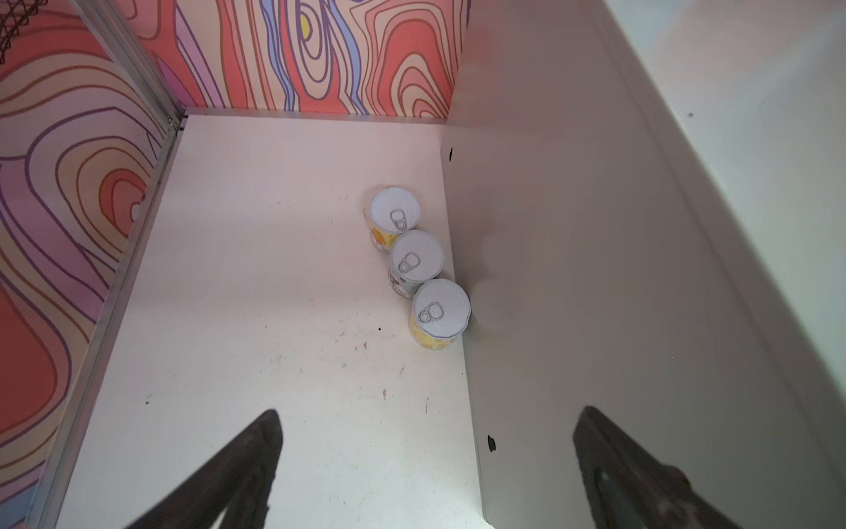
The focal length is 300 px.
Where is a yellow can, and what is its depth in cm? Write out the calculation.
Location: (395, 208)
Edge pixels: (370, 232), (413, 195)
Span in pixels = sqrt((413 - 370)**2 + (232 - 195)**2) = 57 px
Real span ~ 8.3 cm
Distance = focal length * real span / span in pixels = 300 * 8.3 / 57 = 43.7 cm
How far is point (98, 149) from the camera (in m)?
0.424
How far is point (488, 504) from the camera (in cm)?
32.5
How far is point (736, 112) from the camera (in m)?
0.124
